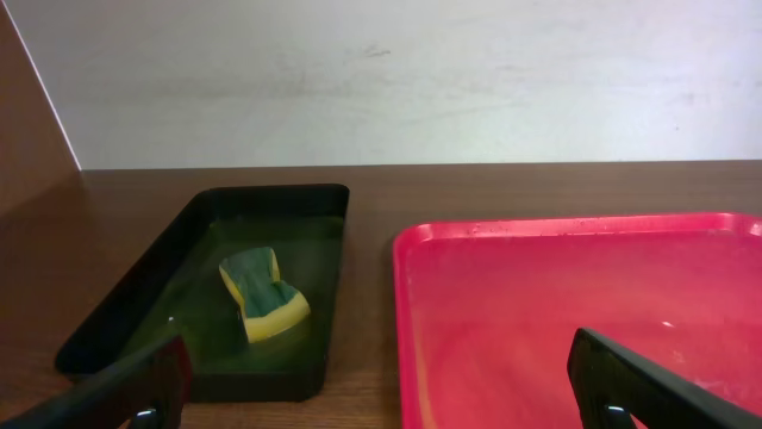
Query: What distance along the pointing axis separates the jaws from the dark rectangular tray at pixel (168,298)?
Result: That'd be 22.3 cm.
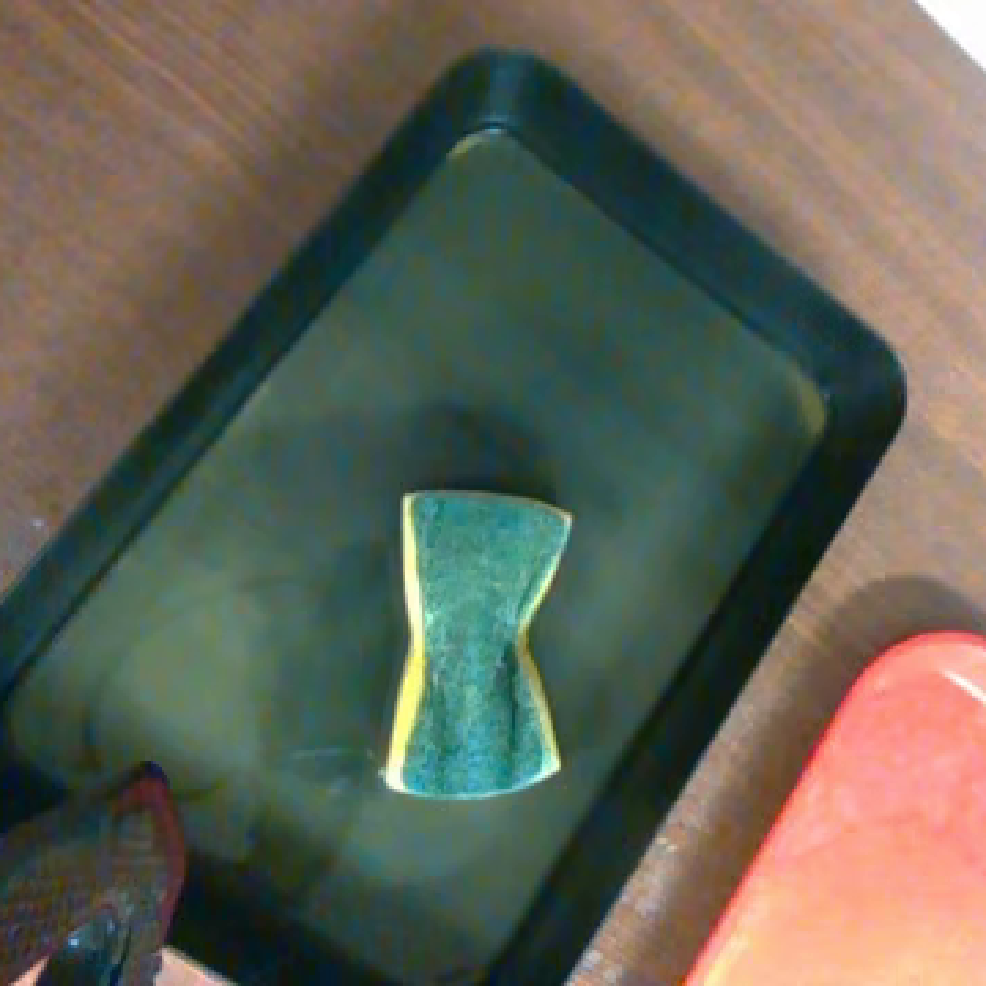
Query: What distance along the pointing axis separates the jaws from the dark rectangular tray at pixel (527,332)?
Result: That'd be 23.8 cm.
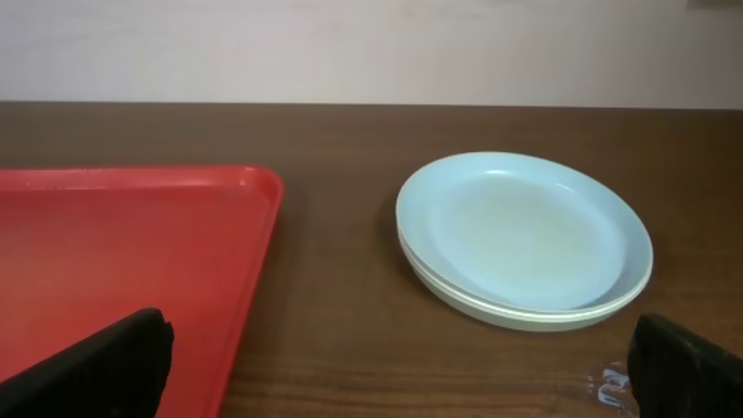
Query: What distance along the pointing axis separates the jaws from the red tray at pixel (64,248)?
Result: That'd be 23.7 cm.
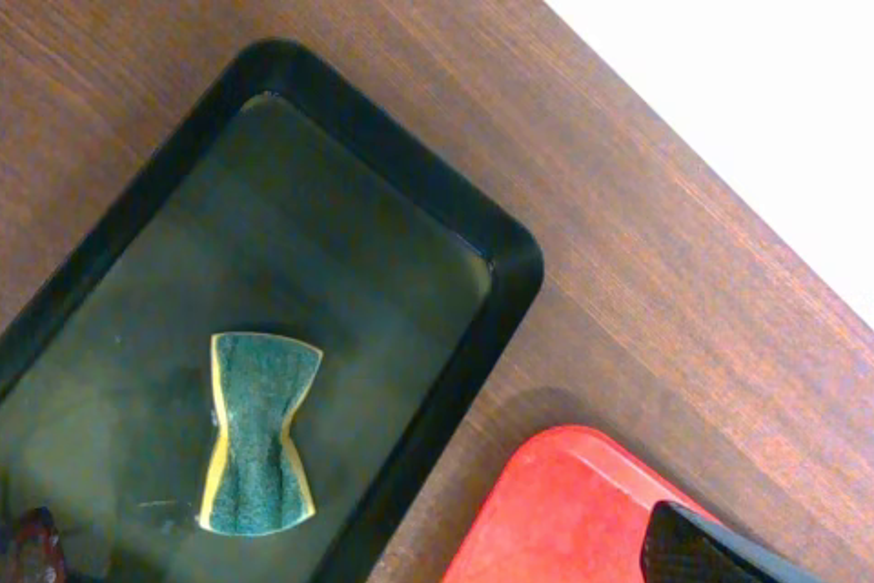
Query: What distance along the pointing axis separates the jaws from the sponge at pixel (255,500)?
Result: That'd be 13.6 cm.
